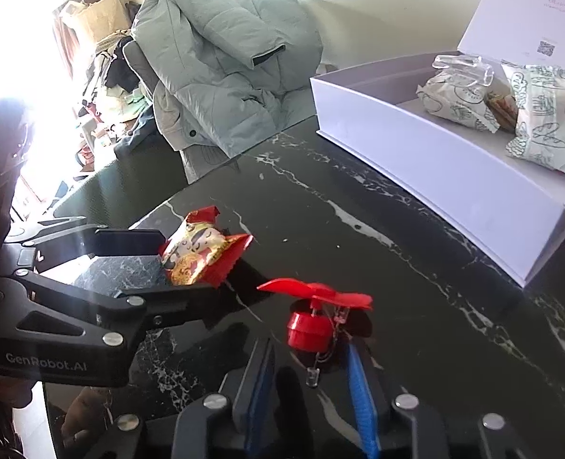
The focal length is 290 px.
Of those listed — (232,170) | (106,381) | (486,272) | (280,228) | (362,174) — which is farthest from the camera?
(232,170)

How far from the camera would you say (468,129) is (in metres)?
0.228

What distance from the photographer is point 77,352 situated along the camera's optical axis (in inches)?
2.84

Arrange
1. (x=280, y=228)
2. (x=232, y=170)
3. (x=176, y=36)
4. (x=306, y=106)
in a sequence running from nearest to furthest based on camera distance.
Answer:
1. (x=280, y=228)
2. (x=232, y=170)
3. (x=176, y=36)
4. (x=306, y=106)

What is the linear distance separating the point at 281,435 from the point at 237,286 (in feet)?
0.295

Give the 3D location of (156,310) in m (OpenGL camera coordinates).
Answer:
(-0.054, -0.033, -0.114)

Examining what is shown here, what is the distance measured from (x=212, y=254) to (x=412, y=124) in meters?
0.136

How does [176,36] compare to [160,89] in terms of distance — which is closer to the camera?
[176,36]

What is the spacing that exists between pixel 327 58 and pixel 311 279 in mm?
841

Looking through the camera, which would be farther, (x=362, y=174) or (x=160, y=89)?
(x=160, y=89)

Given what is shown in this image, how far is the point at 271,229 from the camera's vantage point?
0.653 feet

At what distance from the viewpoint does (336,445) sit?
97 millimetres

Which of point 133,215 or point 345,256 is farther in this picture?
point 133,215

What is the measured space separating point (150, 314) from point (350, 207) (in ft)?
0.462

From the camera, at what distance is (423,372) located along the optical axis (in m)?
0.109

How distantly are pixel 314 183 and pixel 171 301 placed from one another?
5.52 inches

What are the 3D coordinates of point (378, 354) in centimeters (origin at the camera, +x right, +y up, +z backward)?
(4.4, -5.7, -12.1)

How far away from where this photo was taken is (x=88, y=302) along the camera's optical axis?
91 mm

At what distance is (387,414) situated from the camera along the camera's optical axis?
0.059 meters

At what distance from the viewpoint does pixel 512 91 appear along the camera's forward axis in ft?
0.625

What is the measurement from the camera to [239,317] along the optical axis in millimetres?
156

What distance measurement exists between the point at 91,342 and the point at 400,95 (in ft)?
1.098

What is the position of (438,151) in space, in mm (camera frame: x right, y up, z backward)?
(86, 47, -145)
